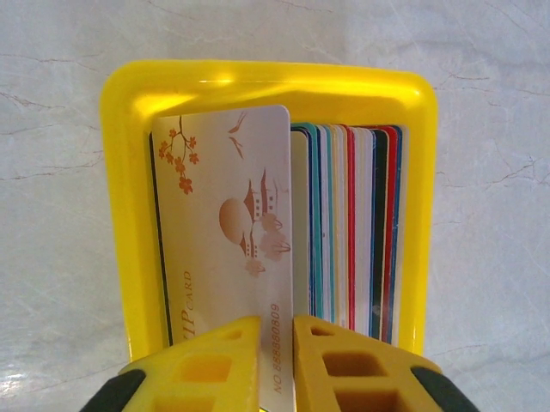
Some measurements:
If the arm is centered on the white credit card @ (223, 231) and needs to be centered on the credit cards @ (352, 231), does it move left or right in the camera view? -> right
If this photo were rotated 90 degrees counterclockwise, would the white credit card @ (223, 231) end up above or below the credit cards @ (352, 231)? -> below
